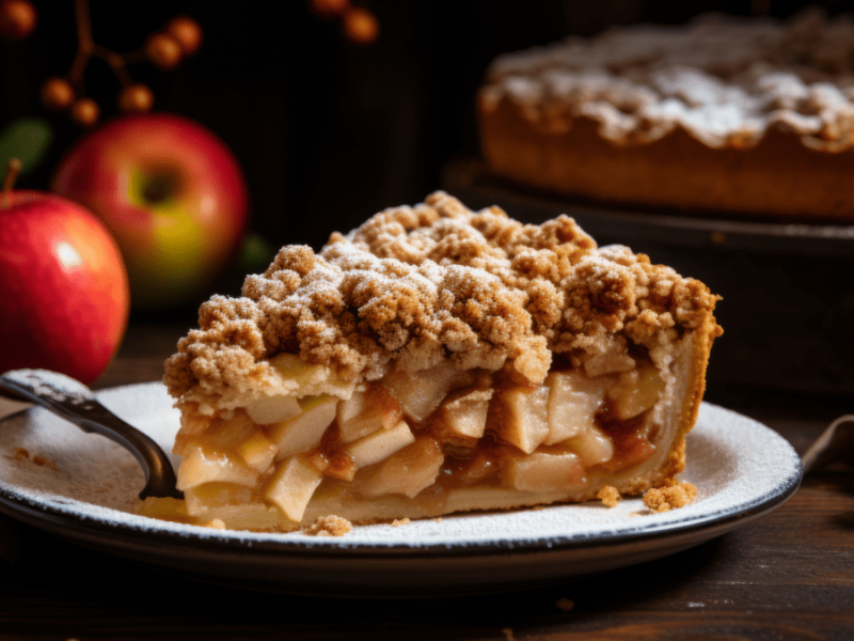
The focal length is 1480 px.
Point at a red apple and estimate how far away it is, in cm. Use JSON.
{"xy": [161, 202], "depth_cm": 53.2}
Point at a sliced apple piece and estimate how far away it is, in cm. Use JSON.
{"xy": [426, 388], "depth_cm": 33.2}
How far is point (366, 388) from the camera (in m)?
0.328
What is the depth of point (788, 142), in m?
0.439
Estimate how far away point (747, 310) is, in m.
0.434
